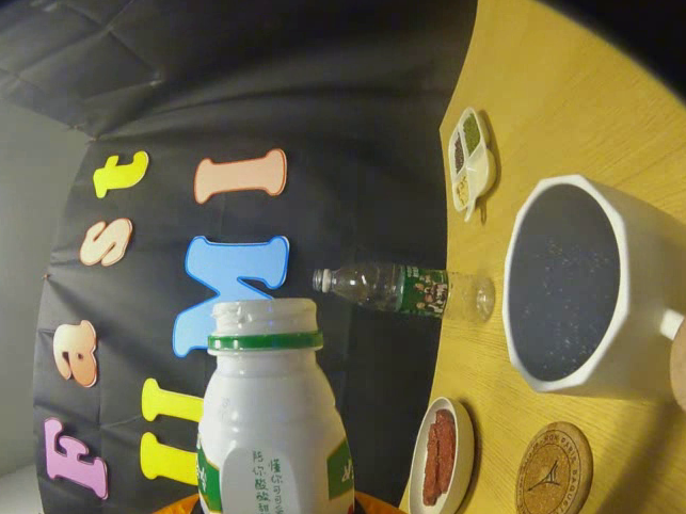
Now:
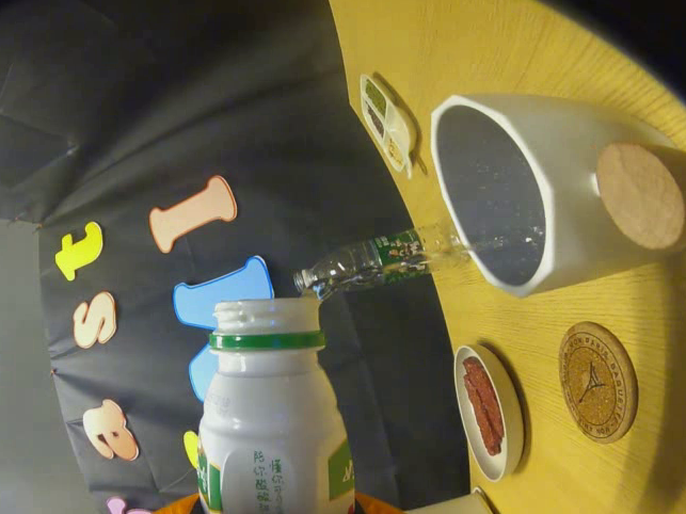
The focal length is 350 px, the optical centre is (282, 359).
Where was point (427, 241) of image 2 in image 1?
[455, 288]
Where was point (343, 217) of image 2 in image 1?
[384, 229]
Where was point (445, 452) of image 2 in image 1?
[379, 480]
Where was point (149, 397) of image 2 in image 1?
[128, 332]
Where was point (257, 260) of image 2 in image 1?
[282, 241]
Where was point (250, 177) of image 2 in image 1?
[309, 161]
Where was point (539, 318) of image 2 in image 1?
[528, 402]
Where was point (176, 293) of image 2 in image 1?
[193, 244]
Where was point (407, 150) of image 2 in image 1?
[476, 194]
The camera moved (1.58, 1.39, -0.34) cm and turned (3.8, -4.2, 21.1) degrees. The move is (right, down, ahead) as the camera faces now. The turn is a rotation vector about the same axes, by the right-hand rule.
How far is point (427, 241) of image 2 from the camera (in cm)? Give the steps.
In image 1: (455, 288)
Lens distortion: too large to triangulate
Estimated depth: about 35.9 cm
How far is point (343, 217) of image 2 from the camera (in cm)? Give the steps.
In image 1: (384, 229)
Lens distortion: too large to triangulate
Estimated depth: about 75.8 cm
